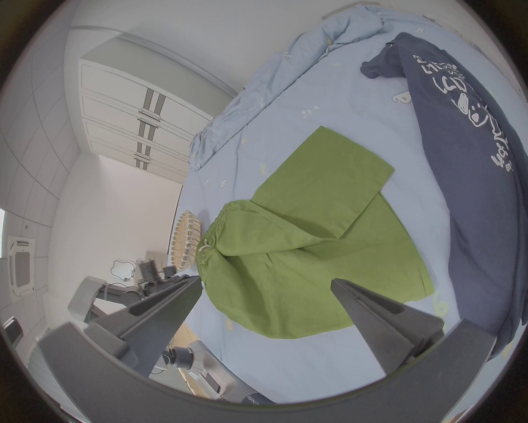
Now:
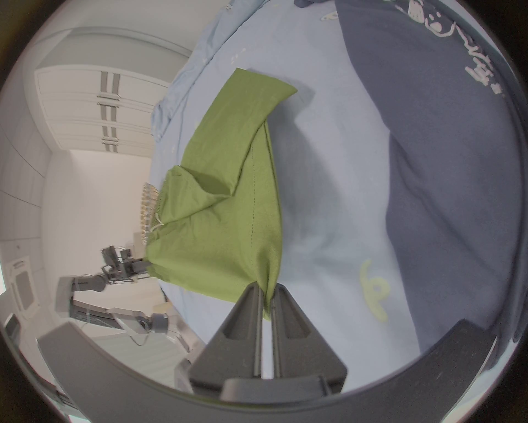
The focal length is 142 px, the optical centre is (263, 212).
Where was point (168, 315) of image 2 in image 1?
[193, 351]
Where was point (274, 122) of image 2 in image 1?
[371, 191]
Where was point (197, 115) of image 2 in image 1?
[263, 158]
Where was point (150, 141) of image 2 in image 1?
[181, 167]
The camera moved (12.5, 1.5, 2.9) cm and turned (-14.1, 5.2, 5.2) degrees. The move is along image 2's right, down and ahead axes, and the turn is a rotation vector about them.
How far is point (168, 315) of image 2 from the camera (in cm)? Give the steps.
Match in image 1: (193, 351)
Lens distortion: too large to triangulate
Depth ≈ 41.7 cm
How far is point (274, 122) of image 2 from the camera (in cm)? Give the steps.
Match in image 1: (371, 191)
Lens distortion: too large to triangulate
Depth ≈ 14.6 cm
